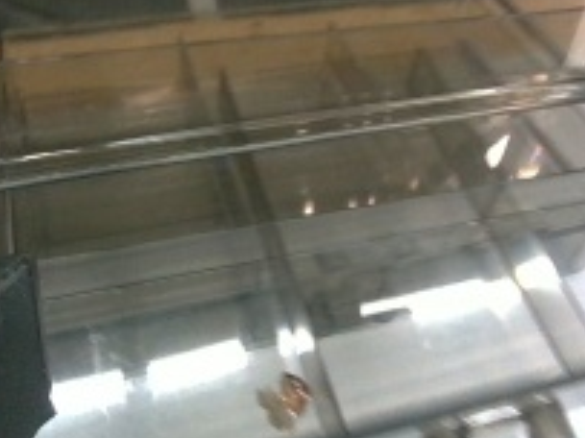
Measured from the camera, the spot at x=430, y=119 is 0.182 meters away.
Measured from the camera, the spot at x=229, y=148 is 0.166 meters away.
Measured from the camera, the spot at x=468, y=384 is 0.241 meters away.
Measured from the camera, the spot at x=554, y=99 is 0.193 meters away.
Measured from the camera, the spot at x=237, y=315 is 0.228 meters away.
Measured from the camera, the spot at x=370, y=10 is 0.290 meters away.
